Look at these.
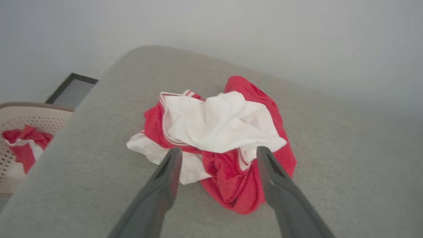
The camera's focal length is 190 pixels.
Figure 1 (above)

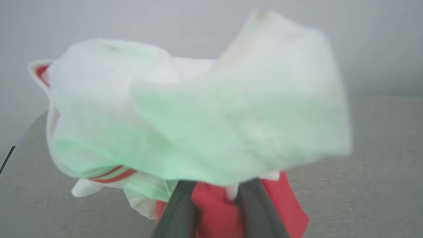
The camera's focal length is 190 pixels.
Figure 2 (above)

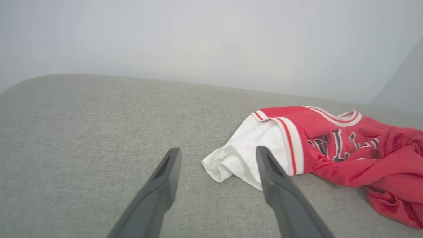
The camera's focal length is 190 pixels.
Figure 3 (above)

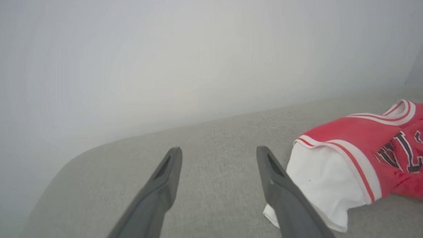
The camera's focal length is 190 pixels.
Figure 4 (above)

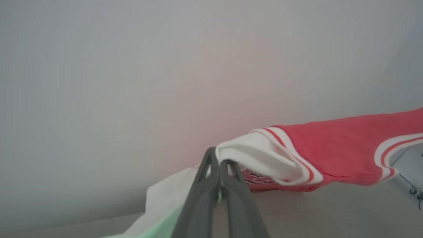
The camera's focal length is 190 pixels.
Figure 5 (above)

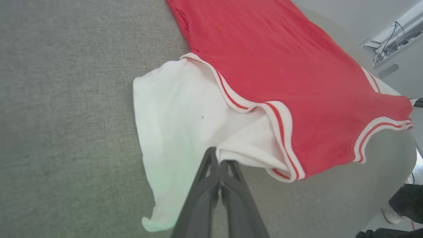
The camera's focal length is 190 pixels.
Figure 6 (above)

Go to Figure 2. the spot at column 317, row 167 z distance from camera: 0.25 metres.
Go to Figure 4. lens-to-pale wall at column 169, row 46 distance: 0.45 metres.
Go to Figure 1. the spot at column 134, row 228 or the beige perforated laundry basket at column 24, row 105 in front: The spot at column 134, row 228.
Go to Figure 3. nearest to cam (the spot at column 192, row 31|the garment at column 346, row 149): The garment at column 346, row 149.
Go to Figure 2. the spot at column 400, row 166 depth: 0.25 metres.
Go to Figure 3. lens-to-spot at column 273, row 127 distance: 0.23 metres.
